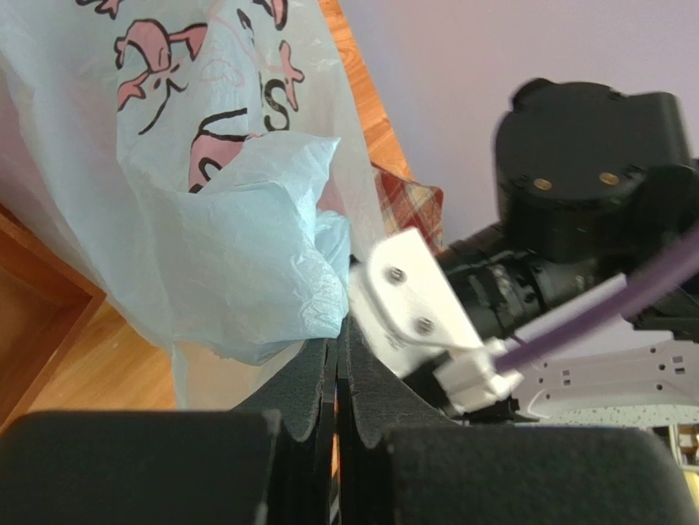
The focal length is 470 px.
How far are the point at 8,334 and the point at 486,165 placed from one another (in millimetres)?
674

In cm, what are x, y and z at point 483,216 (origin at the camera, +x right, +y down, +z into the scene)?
(22.9, -7.8, 81.8)

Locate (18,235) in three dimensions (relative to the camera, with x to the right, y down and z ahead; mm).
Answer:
(-177, -14, 246)

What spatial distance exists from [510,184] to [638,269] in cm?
8.1

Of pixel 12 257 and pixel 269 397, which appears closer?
pixel 269 397

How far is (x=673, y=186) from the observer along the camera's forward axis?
0.171 metres

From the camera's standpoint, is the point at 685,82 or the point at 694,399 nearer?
the point at 694,399

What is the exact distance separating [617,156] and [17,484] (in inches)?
7.43

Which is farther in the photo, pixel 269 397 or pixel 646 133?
pixel 646 133

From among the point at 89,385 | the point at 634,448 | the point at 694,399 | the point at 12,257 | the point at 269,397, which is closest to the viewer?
the point at 634,448

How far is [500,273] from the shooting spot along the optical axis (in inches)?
8.12

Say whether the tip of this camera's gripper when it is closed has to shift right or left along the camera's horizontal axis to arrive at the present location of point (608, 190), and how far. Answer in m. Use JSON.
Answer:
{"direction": "right", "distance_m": 0.093}

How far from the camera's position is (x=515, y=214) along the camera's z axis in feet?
0.619

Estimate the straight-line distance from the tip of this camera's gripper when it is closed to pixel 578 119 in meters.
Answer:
0.121

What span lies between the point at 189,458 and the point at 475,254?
0.196m

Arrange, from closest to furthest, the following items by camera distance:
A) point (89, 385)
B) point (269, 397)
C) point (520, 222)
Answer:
point (269, 397) < point (520, 222) < point (89, 385)

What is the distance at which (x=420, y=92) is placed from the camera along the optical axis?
2.396ft

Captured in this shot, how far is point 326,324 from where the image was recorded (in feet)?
0.415

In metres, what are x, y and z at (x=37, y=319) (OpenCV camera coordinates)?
(-0.192, 0.035, 0.284)

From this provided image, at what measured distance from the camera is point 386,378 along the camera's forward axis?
0.309ft

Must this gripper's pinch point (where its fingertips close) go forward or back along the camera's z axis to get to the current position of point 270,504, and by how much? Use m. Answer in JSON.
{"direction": "back", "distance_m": 0.116}

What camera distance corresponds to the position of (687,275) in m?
0.203

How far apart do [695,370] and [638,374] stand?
47 millimetres

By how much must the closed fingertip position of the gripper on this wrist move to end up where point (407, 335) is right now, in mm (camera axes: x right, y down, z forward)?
(23, 4, 11)

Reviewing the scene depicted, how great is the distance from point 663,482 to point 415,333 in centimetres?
13.1

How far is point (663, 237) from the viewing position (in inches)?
7.74

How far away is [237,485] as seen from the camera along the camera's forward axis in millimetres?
30
